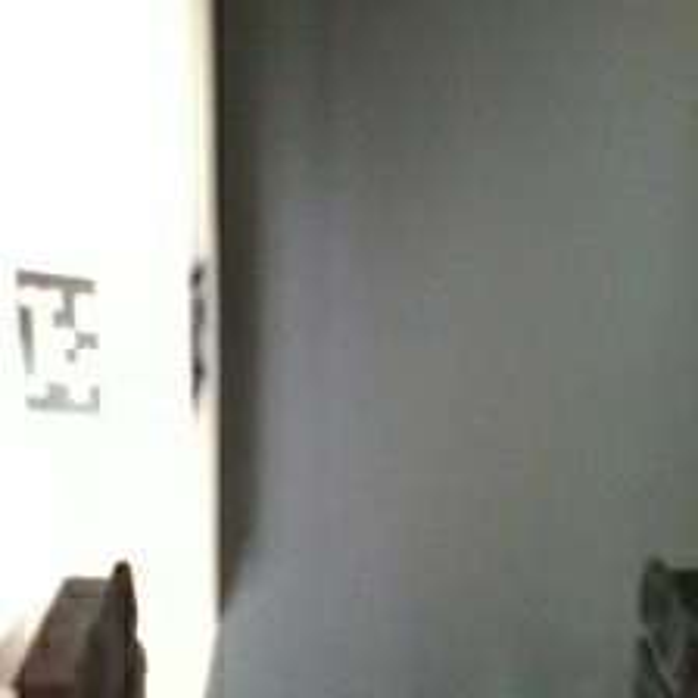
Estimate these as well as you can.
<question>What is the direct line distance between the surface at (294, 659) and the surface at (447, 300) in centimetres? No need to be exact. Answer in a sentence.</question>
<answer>I'd say 9 cm.</answer>
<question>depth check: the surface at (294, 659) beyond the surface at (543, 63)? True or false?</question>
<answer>True</answer>
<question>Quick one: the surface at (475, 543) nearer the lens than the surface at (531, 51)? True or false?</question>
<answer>False</answer>
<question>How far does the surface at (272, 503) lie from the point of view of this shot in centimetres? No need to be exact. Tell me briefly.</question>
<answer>Looks like 16 cm.</answer>
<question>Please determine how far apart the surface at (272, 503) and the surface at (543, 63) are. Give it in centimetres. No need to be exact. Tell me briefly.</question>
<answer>About 11 cm, straight-line.</answer>
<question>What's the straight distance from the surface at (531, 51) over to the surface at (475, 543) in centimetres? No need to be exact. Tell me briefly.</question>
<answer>Straight line: 9 cm.</answer>
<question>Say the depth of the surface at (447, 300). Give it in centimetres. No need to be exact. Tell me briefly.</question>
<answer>Around 15 cm.</answer>
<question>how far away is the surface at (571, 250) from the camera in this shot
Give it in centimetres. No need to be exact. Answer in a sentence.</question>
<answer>Its depth is about 15 cm.</answer>
